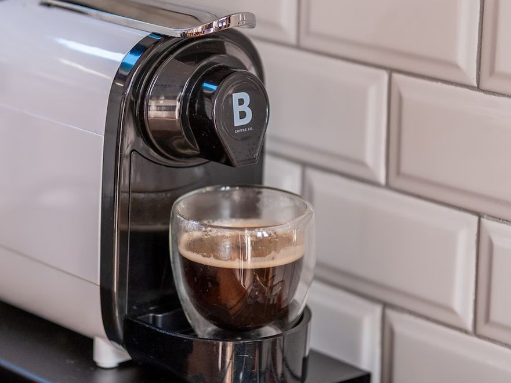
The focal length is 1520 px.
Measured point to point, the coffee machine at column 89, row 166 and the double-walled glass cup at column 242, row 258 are 11.4cm apart.
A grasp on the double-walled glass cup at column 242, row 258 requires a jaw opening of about 8.3cm.
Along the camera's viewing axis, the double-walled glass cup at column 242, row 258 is 86.8cm out.
